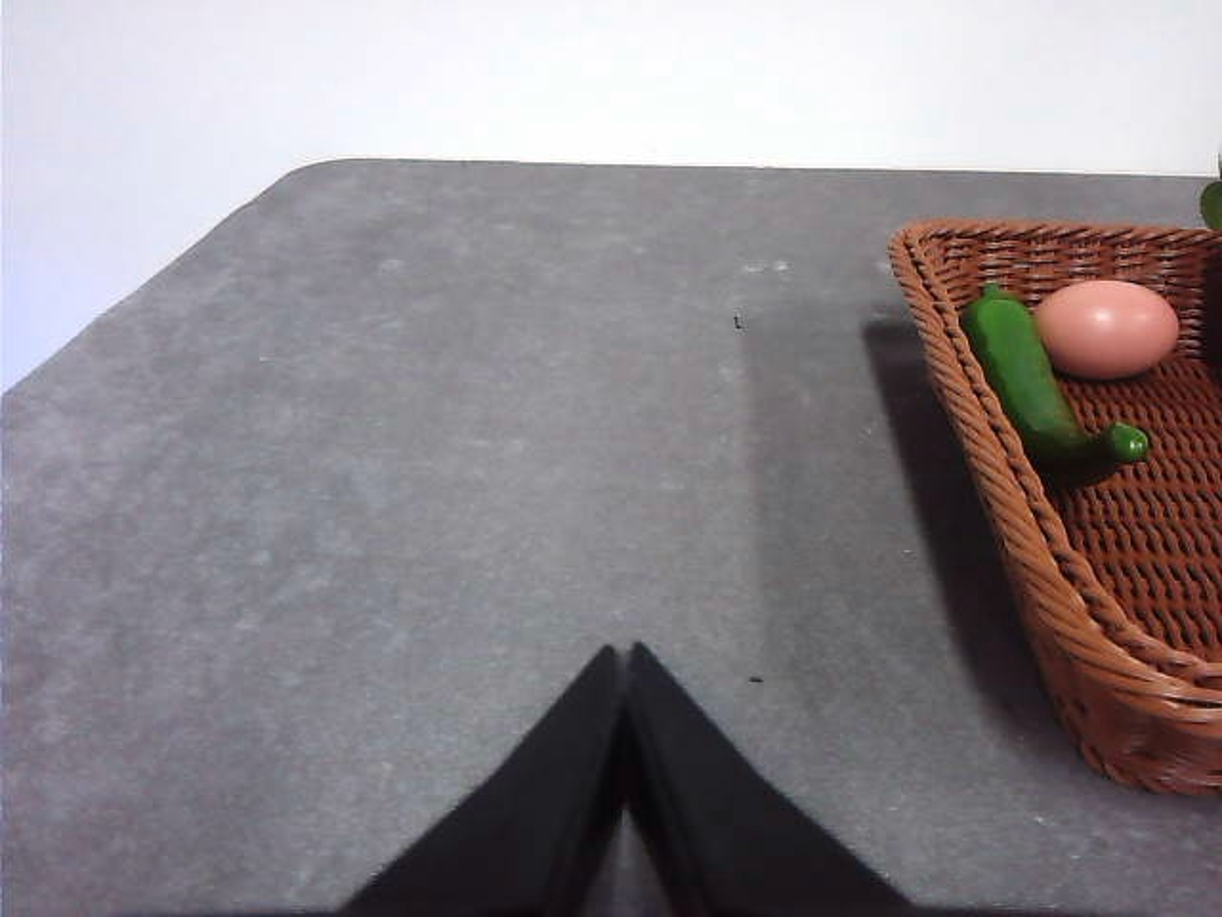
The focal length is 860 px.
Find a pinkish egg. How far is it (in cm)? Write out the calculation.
Location: (1104, 329)
Edges: (1106, 281), (1106, 379)
Span in pixels = 379 − 281 = 98 px
Real span ≈ 4.2 cm
Depth = focal length × real span / span in pixels = 860 × 4.2 / 98 = 36.9 cm
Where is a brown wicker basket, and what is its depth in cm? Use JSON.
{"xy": [1114, 562], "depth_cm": 29.7}
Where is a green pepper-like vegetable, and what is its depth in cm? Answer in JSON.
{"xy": [999, 325], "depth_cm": 36.9}
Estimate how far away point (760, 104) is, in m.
0.68
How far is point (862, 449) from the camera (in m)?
0.37
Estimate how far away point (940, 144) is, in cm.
69.1
